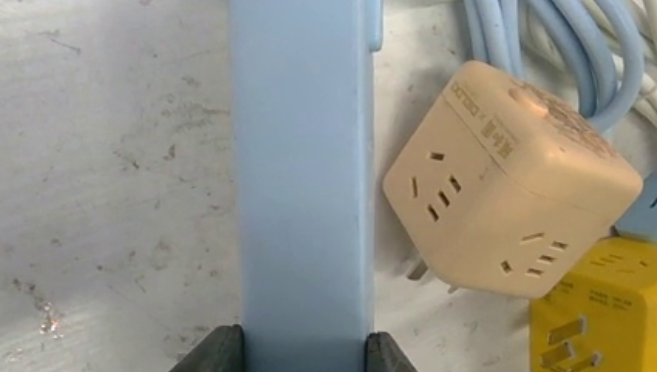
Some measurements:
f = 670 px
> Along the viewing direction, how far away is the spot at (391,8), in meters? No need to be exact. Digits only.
0.25
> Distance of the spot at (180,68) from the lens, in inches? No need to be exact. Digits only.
8
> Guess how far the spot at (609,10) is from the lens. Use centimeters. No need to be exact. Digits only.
25
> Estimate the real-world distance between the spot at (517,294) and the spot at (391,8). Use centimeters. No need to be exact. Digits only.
11
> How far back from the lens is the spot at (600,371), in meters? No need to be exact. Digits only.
0.28
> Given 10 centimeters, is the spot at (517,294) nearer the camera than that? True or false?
False
